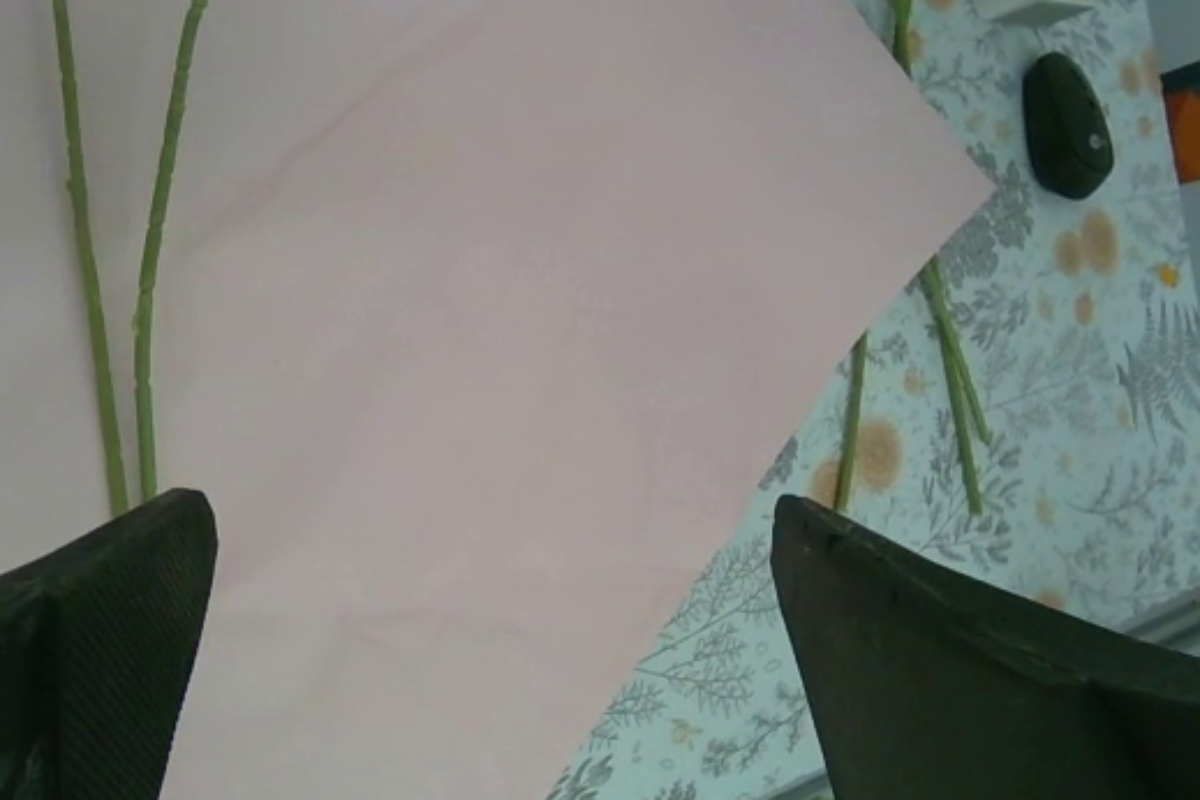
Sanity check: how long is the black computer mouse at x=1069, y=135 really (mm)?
97
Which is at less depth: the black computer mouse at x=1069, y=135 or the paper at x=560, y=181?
paper
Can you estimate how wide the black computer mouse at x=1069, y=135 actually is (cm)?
4.8
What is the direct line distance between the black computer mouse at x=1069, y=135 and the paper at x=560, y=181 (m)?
0.380
